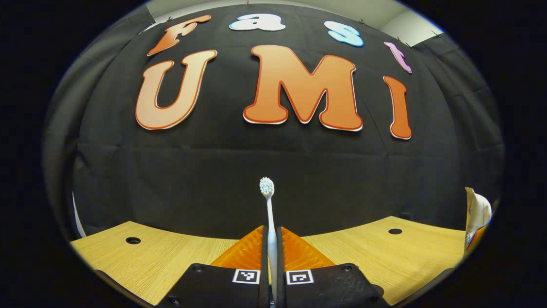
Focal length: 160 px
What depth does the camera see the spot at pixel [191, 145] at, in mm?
406 mm

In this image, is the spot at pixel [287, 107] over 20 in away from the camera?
no

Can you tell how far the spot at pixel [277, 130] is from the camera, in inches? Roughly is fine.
17 in

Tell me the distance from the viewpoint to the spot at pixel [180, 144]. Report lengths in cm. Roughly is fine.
40 cm

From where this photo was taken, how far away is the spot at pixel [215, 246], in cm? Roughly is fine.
38 cm

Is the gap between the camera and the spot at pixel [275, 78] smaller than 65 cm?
yes

